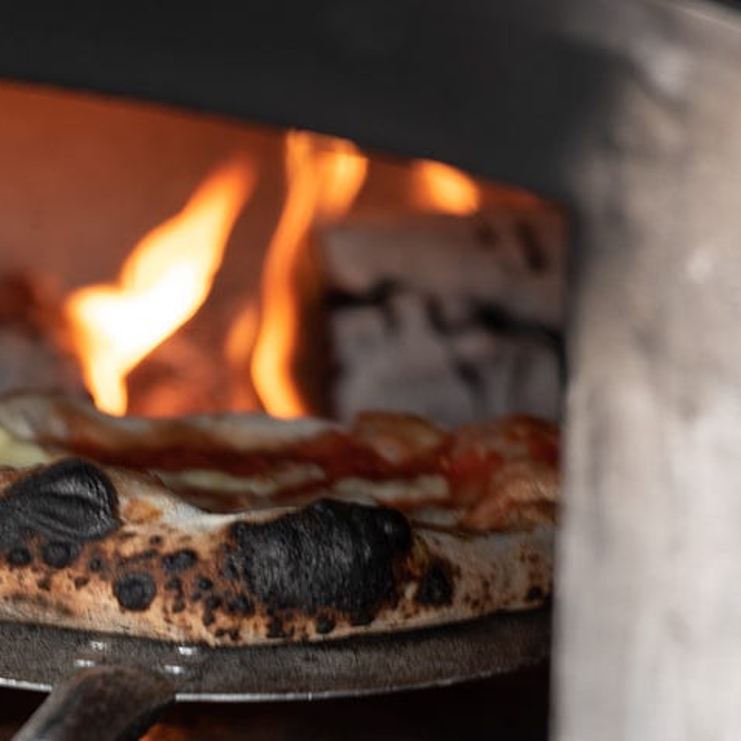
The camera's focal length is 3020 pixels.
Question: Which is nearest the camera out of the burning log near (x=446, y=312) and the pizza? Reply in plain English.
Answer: The pizza, it seems.

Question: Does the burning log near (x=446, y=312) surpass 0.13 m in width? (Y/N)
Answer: N.

